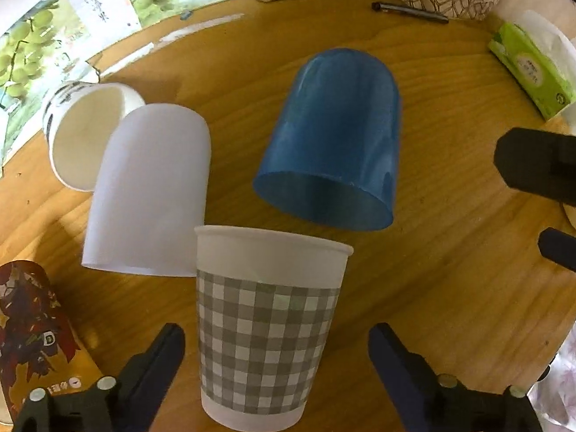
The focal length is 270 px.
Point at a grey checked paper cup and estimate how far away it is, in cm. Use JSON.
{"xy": [265, 338], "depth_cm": 9.3}
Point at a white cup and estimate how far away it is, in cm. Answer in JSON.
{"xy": [150, 193], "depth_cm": 11.1}
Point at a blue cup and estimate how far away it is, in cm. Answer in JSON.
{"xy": [339, 136], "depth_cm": 10.4}
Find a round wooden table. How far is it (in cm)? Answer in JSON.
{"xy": [471, 312], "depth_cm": 15.2}
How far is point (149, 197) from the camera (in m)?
0.110
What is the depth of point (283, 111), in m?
0.122
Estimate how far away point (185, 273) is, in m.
0.121
